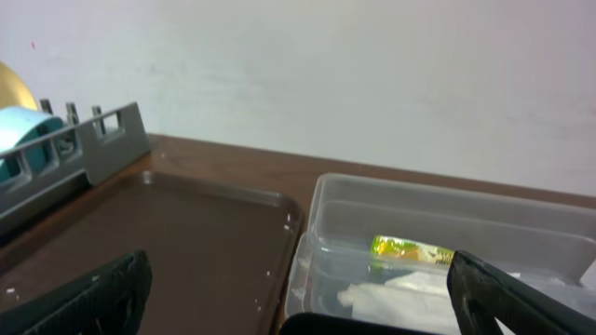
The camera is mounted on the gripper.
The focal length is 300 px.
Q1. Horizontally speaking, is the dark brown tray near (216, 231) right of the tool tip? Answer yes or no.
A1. no

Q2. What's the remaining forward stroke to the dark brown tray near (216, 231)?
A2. About 0.254 metres, forward only.

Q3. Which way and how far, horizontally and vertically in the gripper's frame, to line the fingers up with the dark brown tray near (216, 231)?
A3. It's 0.106 metres to the left and 0.172 metres down in the gripper's frame.

